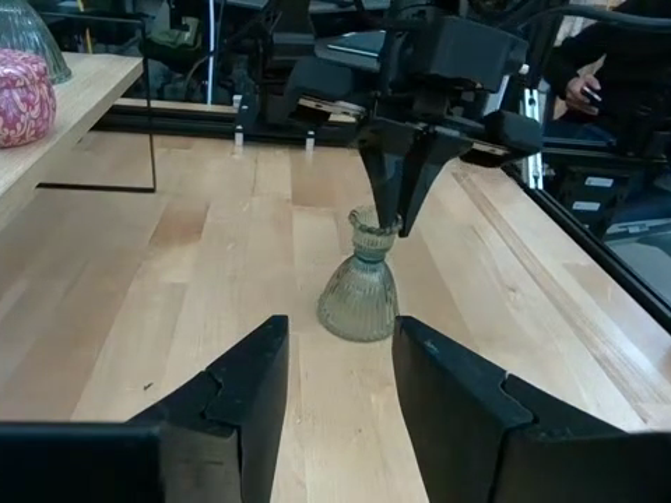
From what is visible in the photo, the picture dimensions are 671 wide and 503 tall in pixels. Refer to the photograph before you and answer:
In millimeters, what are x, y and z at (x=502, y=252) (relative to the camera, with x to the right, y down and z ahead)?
(180, 1, 507)

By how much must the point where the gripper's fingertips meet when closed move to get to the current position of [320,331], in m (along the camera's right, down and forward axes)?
(-0.013, 0.044, 0.250)

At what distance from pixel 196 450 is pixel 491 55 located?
0.289 meters

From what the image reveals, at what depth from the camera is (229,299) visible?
377 millimetres

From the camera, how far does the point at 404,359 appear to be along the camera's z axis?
97 millimetres

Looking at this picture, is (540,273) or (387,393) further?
(540,273)

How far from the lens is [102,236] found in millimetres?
426

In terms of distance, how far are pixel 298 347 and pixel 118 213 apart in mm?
267

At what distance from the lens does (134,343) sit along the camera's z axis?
320 mm

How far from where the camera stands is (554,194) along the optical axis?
2.628 ft

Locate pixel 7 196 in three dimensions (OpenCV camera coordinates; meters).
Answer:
(-0.145, -0.024, 0.187)

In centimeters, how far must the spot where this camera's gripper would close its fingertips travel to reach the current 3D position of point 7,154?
21.4

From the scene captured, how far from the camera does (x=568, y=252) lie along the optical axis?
52.8 centimetres

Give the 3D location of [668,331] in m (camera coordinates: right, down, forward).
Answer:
(0.299, 0.073, 0.429)

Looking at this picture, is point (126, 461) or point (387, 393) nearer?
point (126, 461)

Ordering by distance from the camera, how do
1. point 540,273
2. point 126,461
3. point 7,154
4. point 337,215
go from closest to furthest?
point 126,461 < point 7,154 < point 540,273 < point 337,215

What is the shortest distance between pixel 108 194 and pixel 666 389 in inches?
21.86

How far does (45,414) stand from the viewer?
26.1 cm

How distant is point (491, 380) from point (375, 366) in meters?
0.270

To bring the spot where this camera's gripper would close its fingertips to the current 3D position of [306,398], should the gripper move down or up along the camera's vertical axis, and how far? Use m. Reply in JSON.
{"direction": "down", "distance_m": 0.079}

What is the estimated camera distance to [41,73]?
0.739ft

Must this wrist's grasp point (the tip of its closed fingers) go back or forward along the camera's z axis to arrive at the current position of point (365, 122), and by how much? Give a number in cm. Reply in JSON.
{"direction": "forward", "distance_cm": 20.9}

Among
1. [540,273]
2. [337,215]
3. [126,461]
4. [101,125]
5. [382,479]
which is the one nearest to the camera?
[126,461]

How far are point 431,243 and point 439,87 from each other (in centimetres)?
23.0

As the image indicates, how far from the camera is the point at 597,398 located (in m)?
0.343

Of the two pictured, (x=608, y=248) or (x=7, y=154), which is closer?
(x=7, y=154)

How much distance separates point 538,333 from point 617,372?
0.061 m
